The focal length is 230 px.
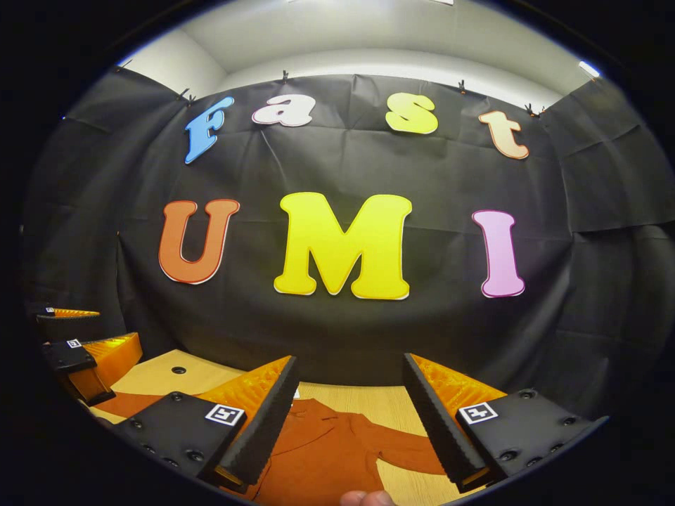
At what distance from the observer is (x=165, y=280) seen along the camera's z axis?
1.657ft

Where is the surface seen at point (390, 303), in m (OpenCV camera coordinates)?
(0.117, 0.128, 0.477)

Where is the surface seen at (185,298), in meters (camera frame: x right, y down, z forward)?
(-0.419, 0.136, 0.506)

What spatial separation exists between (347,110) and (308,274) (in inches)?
19.46

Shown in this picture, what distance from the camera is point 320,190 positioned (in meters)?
0.493

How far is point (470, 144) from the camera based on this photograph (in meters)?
0.469

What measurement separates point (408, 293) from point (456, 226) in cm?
21.8

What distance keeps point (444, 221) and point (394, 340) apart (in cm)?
34.0

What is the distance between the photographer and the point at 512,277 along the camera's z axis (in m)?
0.456

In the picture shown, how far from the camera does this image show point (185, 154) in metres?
0.506

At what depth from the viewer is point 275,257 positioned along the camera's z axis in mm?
497

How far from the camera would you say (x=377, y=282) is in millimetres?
480

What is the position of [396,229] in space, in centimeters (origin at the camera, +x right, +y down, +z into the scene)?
(13.2, -6.0, 48.7)

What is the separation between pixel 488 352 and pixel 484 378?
0.114 m

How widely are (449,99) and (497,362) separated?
0.925m

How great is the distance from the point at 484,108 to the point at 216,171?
0.837 m

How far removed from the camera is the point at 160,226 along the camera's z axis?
504 millimetres

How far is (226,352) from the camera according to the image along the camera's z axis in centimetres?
50.5
